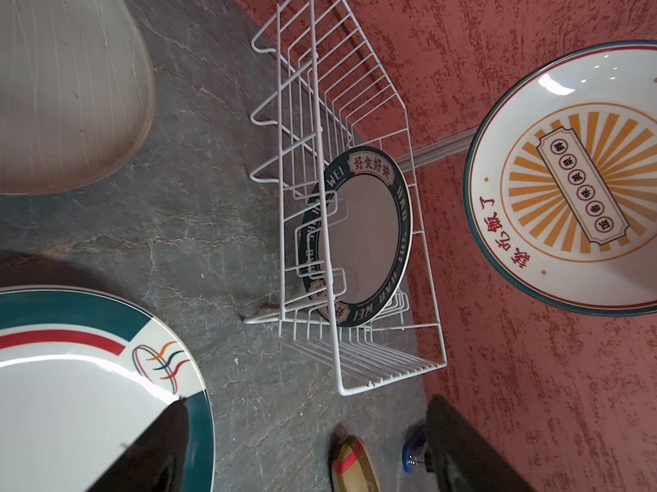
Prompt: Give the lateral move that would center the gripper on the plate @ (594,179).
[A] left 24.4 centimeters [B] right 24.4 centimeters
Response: B

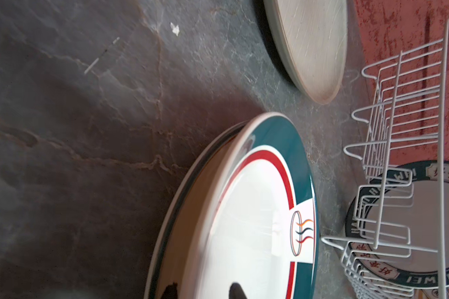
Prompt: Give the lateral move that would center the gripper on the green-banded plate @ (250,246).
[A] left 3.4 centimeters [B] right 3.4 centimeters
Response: B

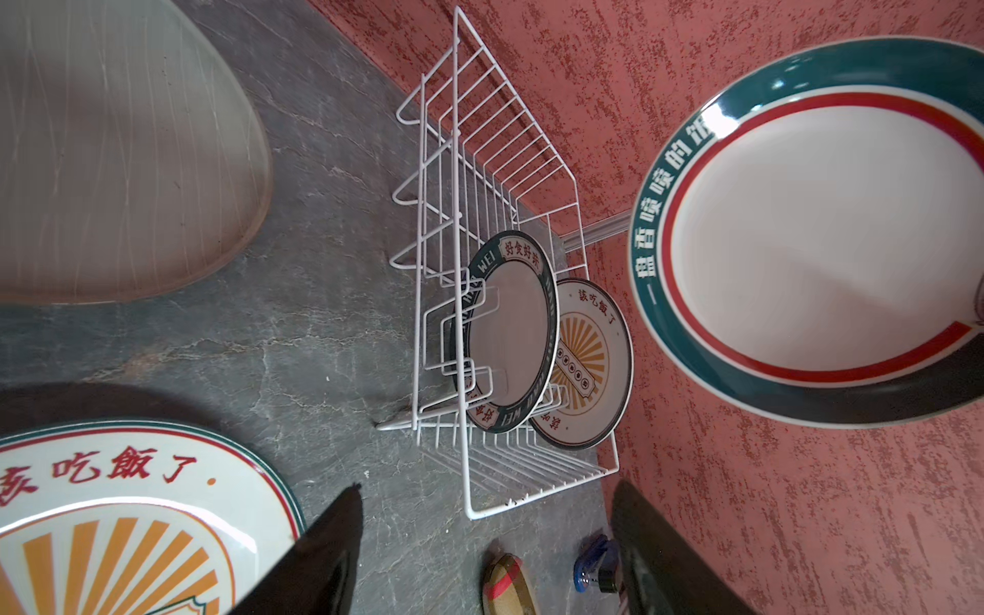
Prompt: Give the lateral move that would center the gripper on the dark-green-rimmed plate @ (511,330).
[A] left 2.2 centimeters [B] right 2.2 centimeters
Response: B

